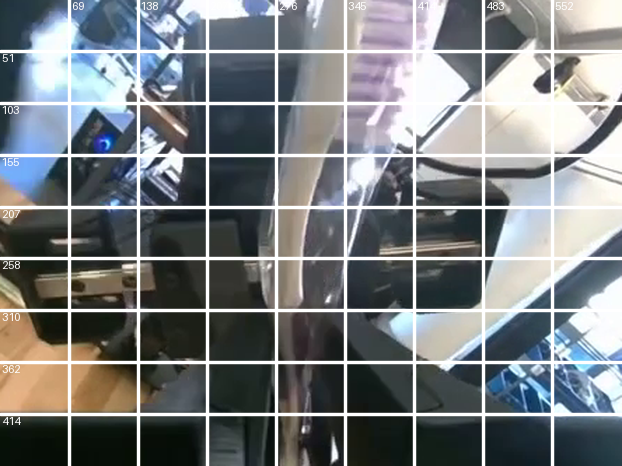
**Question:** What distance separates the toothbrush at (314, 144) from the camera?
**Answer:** 82 mm

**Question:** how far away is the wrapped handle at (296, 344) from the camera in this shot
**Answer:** 97 mm

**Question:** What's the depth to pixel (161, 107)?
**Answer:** 1828 mm

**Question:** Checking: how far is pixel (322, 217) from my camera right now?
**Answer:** 91 mm

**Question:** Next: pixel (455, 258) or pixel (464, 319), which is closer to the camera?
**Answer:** Pixel (455, 258)

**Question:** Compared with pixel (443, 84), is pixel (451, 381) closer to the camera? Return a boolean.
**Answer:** True

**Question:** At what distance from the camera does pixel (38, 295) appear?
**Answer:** 162 mm

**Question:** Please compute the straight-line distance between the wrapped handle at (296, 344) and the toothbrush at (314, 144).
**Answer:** 43 mm

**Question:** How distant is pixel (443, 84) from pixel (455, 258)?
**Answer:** 4859 mm

